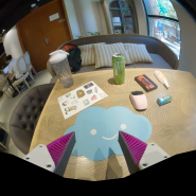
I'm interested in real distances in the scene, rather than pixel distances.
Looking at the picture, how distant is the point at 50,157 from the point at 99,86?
1.398 ft

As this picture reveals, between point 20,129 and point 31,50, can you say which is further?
point 31,50

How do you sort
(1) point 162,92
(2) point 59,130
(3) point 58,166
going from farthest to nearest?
(1) point 162,92, (2) point 59,130, (3) point 58,166

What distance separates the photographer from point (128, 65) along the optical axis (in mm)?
1038

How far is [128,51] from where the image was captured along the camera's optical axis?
3.611ft

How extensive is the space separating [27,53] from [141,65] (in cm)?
333.3

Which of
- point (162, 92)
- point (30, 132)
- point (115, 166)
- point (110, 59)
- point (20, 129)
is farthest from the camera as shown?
point (110, 59)

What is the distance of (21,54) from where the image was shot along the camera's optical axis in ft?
7.167

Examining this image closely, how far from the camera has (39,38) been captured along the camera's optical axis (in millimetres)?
2136

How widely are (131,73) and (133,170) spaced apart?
53.1 centimetres

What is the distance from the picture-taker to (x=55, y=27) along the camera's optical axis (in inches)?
80.62

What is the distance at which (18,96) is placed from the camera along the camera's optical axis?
1894mm

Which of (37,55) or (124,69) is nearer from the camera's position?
(124,69)

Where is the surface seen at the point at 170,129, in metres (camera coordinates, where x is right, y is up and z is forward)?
(0.267, -0.117, 0.245)

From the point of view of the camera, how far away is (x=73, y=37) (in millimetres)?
2317

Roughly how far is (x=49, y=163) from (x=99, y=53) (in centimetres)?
121.2

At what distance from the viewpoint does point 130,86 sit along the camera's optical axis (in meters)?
0.442

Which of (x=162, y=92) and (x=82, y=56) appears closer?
(x=162, y=92)

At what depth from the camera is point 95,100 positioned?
0.410m

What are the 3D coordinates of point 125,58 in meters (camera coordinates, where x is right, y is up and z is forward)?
(0.350, 0.492, 1.060)

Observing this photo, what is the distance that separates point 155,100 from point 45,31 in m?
3.356

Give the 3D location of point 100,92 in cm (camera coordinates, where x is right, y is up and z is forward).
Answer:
(1.0, 2.5, 44.0)

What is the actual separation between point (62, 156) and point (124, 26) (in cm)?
282.8
